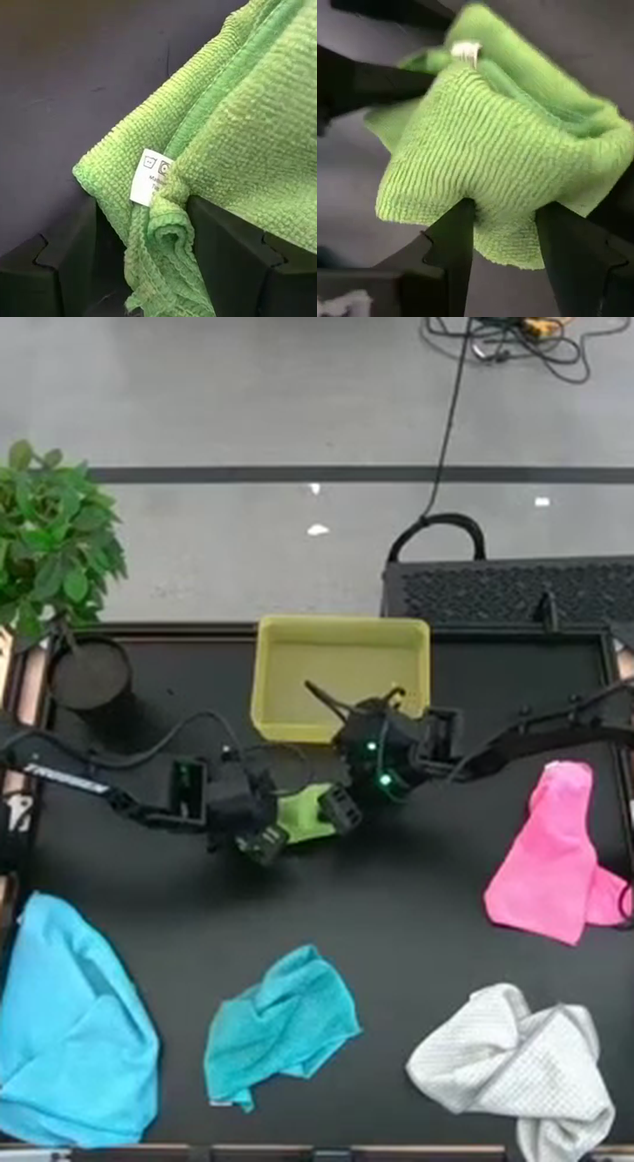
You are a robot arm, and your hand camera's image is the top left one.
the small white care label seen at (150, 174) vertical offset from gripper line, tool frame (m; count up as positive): 0.014
